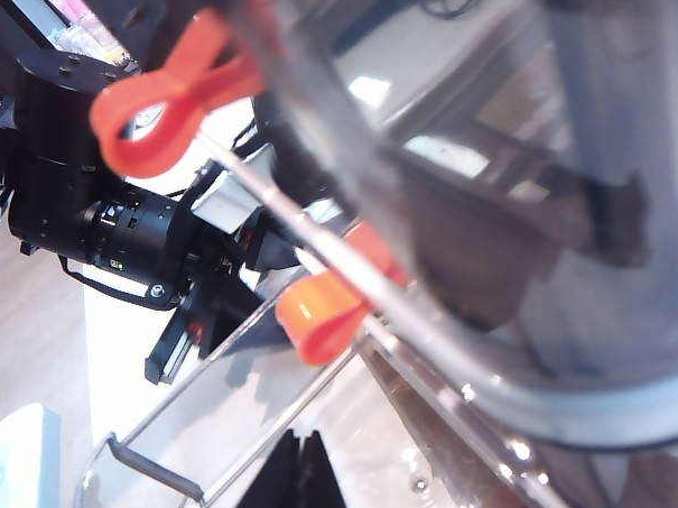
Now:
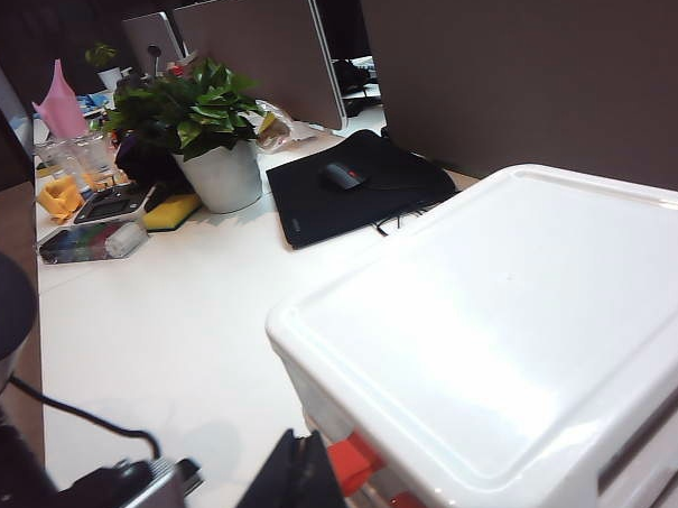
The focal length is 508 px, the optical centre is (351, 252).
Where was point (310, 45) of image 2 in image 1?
out of view
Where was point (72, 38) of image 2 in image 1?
out of view
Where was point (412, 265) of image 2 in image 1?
out of view
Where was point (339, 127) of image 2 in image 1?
out of view
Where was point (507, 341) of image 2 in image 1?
out of view
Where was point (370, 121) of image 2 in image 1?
out of view
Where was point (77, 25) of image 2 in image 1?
out of view
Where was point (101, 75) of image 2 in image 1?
out of view
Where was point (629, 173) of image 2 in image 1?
out of view
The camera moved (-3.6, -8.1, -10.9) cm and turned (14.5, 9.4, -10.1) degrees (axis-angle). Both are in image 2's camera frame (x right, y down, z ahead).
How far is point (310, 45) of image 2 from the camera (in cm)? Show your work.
In image 1: out of view, so can't triangulate
Depth ≈ 119.0 cm
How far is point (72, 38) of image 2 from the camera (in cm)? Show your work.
In image 1: out of view, so can't triangulate
Depth ≈ 322.3 cm
